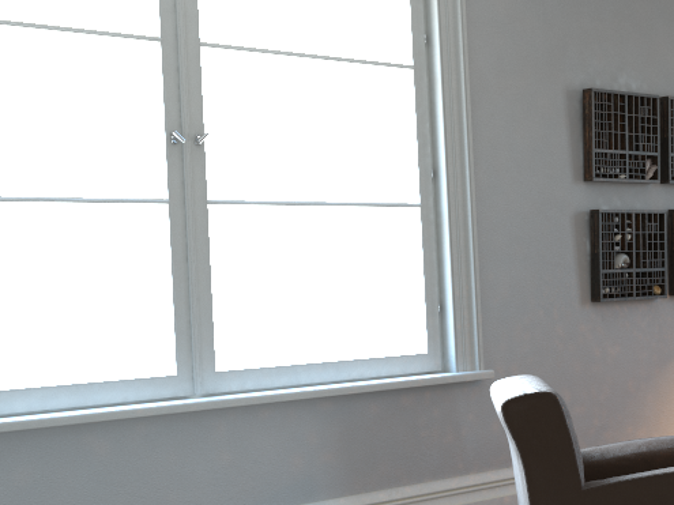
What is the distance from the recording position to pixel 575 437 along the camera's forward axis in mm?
3520

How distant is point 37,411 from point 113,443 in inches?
10.4

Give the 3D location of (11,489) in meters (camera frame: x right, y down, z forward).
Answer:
(-1.00, 0.73, 3.78)

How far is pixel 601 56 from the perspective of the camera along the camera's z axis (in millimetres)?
5495

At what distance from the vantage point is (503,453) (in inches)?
196

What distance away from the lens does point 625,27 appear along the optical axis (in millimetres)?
5611

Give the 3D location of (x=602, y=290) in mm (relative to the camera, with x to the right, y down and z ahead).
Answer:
(1187, 170, 5328)

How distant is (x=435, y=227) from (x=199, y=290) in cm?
113

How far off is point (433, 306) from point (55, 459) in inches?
66.1

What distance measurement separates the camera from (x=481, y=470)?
4911 millimetres

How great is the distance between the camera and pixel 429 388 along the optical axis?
188 inches

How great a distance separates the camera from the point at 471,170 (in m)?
4.93

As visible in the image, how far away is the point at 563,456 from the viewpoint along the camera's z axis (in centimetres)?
347

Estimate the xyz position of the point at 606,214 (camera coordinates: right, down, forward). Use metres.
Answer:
(1.21, -0.17, 5.35)

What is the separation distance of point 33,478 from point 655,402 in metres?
3.01

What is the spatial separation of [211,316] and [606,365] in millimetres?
2025

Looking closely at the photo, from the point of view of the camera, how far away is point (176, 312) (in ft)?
13.7

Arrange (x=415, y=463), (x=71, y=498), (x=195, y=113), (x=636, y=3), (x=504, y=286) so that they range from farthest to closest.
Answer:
(x=636, y=3)
(x=504, y=286)
(x=415, y=463)
(x=195, y=113)
(x=71, y=498)

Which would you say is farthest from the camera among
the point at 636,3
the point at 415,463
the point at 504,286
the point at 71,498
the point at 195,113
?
the point at 636,3

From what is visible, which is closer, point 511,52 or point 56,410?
point 56,410

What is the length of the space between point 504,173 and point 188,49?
4.96ft

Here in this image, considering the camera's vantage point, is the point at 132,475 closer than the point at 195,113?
Yes

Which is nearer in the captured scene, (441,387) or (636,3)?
(441,387)
